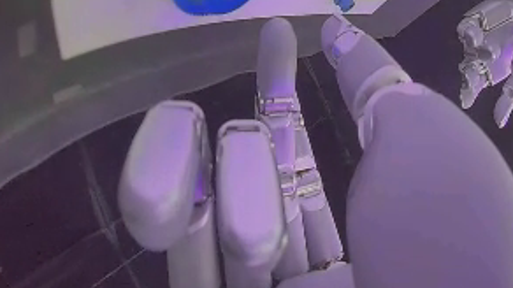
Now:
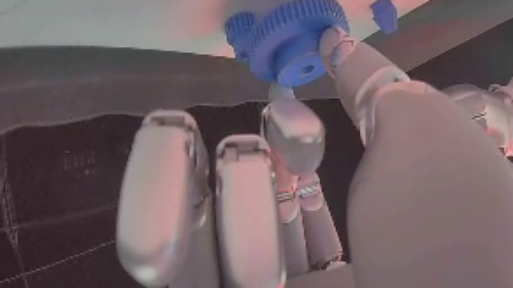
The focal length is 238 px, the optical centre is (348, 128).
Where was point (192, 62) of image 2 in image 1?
[299, 22]
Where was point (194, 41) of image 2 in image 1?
[309, 5]
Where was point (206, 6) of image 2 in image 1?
out of view
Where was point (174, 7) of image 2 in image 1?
out of view
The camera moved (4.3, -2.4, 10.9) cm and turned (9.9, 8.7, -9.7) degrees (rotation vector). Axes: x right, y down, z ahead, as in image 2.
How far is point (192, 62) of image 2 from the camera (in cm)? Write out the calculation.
Match in image 1: (299, 22)
Lens distortion: too large to triangulate
Depth ≈ 17.0 cm
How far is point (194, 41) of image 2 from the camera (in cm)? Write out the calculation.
Match in image 1: (309, 5)
Lens distortion: too large to triangulate
Depth ≈ 14.1 cm
